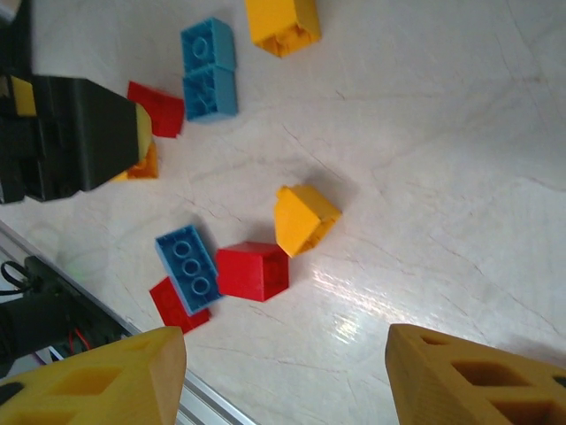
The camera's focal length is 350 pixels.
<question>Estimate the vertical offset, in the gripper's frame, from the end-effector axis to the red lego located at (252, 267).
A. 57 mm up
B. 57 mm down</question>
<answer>B</answer>
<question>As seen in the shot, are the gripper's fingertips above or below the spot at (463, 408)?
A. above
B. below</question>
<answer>A</answer>
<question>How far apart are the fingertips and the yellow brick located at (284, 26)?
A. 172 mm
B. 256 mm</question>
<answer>A</answer>
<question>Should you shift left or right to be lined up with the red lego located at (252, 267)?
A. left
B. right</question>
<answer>A</answer>
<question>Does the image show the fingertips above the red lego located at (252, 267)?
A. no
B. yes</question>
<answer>A</answer>
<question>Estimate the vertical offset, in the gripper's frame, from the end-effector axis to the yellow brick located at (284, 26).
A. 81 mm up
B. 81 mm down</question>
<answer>A</answer>
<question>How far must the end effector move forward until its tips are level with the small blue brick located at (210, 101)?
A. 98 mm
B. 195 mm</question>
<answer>B</answer>
